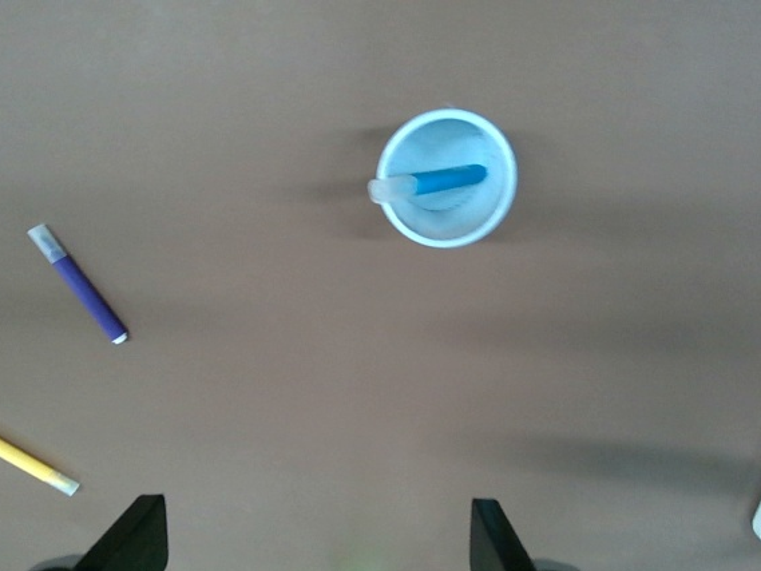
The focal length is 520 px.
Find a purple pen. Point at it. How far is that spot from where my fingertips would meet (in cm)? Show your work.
Where the fingertips would meet: at (323, 511), depth ~ 16.4 cm
Purple pen: at (40, 234), depth ~ 48.6 cm
Forward = object depth - fingertip depth = 48.6 - 16.4 = 32.2 cm
Right of the fingertips ~ -28.9 cm
Down from the fingertips ~ -14.3 cm
Straight-line distance = sqrt(forward**2 + right**2 + down**2) = sqrt(32.2**2 + (-28.9)**2 + (-14.3)**2) = 45.6 cm
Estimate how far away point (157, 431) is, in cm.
57.7
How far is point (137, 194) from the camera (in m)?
0.467
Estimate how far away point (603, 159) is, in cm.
41.8
